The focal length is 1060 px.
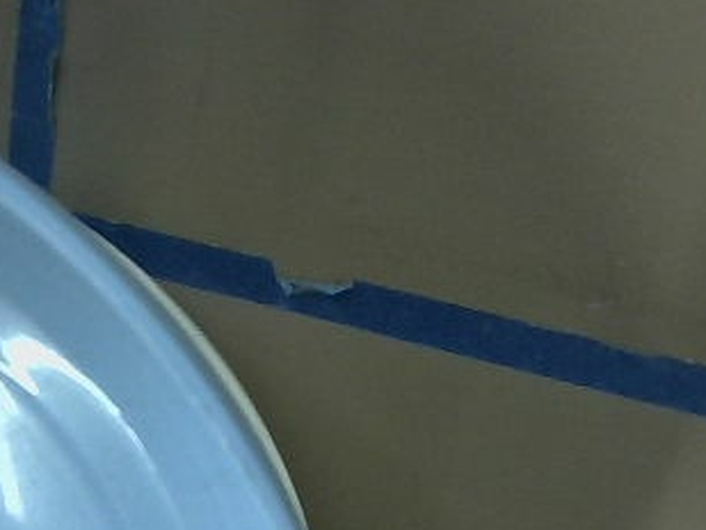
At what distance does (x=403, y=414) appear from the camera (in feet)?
0.712

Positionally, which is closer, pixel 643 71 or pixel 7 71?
pixel 643 71

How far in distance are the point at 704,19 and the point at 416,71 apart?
1.93 inches

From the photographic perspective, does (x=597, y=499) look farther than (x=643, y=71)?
Yes

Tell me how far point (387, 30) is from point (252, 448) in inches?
3.38

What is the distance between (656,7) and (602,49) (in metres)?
0.011

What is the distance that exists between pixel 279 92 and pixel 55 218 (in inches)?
2.39

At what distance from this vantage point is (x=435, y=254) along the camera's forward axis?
0.208 meters

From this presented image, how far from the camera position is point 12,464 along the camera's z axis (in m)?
0.165

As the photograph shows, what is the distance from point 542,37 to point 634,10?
0.051ft

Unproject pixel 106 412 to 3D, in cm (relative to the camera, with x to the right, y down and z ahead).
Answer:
(-3.8, 2.3, 16.1)

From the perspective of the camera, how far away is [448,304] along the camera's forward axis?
210mm

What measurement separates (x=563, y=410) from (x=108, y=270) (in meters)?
0.098

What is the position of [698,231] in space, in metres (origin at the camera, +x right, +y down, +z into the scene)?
(0.061, -0.006, 0.198)

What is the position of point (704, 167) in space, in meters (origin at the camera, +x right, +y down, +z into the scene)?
(0.061, -0.017, 0.195)

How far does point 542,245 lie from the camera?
0.204 meters

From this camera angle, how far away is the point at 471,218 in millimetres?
205

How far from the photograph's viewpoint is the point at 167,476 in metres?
0.160

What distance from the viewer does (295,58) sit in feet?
0.669

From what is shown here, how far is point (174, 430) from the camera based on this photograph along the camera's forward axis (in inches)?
6.21
